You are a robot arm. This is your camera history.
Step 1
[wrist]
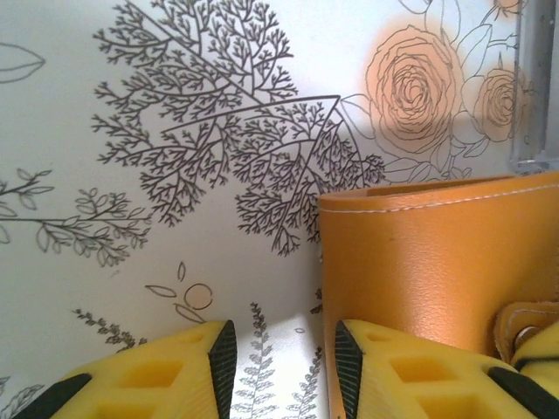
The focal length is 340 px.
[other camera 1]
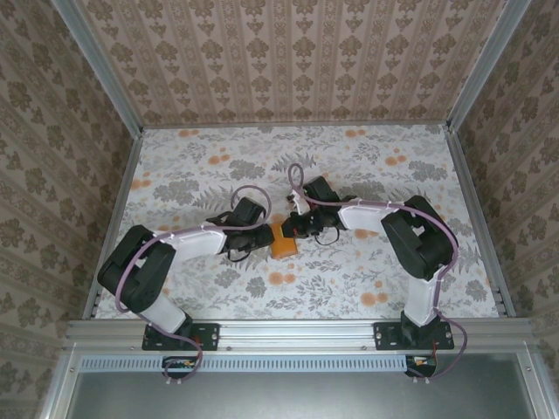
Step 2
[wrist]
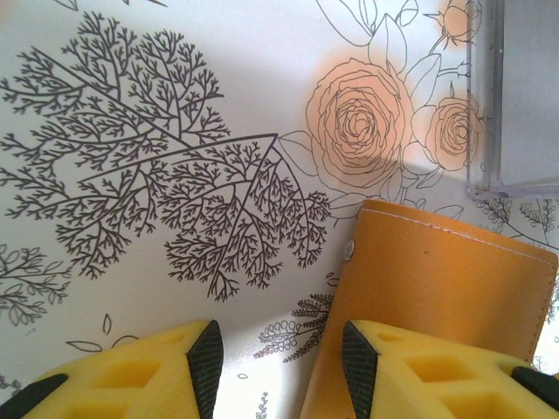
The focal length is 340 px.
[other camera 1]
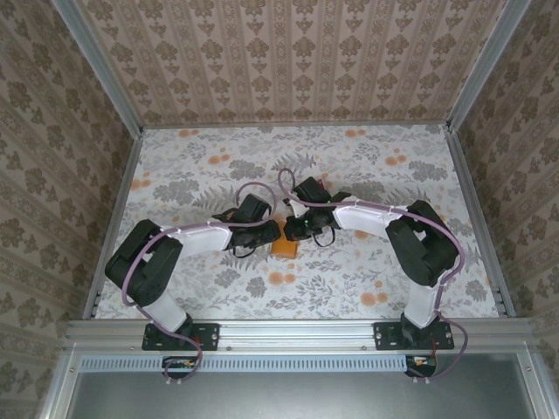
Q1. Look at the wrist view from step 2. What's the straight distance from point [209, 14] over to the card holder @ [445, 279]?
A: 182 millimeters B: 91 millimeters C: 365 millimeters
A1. B

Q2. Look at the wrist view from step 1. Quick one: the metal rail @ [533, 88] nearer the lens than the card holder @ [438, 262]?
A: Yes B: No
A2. B

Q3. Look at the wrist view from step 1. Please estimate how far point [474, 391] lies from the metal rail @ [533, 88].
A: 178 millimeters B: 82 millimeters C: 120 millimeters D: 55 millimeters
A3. C

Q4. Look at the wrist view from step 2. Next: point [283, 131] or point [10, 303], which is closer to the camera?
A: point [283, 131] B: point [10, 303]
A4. B

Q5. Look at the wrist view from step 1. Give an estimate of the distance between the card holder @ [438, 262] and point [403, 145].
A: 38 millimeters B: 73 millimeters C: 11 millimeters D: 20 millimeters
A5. A

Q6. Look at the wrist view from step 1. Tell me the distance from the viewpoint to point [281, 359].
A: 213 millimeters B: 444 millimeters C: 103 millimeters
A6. C

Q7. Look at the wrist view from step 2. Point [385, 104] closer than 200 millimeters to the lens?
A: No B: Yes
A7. B

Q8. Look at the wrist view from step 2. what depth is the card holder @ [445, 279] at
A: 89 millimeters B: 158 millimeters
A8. A

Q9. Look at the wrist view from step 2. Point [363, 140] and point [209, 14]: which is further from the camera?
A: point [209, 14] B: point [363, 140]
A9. B

